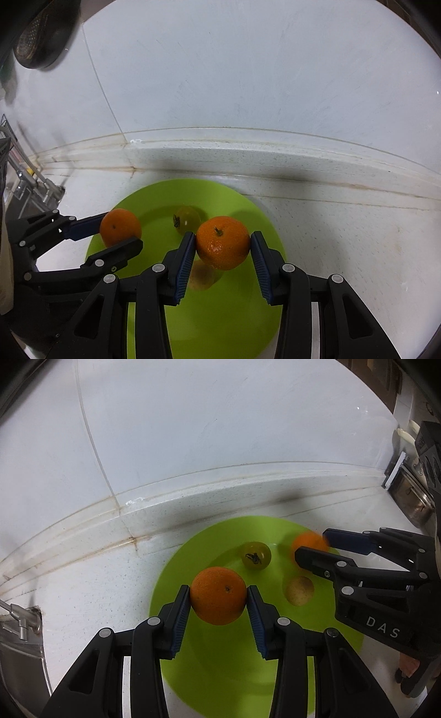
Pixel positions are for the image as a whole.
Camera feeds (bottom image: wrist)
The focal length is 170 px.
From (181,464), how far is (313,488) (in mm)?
215

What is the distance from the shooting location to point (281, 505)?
0.237m

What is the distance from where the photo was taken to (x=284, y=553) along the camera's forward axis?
17.8 centimetres

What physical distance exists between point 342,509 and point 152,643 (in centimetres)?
33.4

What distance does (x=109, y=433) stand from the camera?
0.102 metres

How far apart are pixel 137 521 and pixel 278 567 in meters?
0.166

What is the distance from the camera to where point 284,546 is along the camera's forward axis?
18.1cm

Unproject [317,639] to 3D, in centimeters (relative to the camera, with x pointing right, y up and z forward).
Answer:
(4.9, -4.6, 6.5)

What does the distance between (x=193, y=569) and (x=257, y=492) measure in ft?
0.431

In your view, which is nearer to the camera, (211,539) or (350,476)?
(211,539)

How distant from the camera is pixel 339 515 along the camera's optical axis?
0.234m

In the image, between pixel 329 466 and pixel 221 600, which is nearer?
pixel 221 600

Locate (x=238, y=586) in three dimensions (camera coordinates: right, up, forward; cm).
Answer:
(1.2, -2.6, 10.7)

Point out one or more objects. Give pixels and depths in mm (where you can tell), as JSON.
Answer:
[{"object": "pale round fruit", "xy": [300, 590], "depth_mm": 137}, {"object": "metal rack", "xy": [410, 500]}, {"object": "small green fruit", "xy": [256, 556], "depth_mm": 154}, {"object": "sink", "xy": [19, 656]}, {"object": "green plate", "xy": [220, 676], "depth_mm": 110}]

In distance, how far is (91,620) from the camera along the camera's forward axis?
13.5cm

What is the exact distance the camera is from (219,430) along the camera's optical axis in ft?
0.464

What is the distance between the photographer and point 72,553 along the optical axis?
0.166 meters

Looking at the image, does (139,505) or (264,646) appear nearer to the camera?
(264,646)
